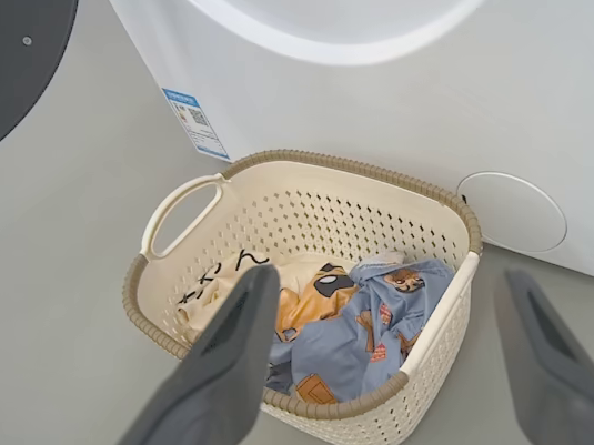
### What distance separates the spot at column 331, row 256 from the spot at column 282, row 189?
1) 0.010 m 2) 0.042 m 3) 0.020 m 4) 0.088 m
4)

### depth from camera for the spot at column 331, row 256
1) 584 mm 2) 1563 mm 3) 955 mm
1)

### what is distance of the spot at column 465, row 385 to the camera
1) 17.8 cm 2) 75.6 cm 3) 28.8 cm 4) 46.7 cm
4)

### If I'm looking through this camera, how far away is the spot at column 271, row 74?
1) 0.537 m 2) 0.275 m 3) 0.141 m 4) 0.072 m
1)

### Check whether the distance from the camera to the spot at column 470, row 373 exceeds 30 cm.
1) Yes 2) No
1)

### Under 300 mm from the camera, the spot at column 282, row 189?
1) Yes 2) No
2)

